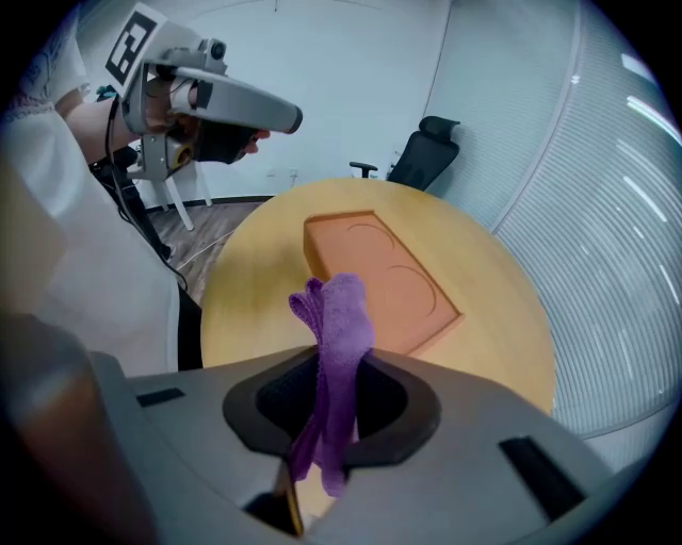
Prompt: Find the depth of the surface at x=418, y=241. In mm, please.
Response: 413

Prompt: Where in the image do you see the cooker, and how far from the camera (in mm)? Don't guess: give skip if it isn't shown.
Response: skip

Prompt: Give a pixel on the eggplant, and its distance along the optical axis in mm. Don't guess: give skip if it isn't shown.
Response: skip

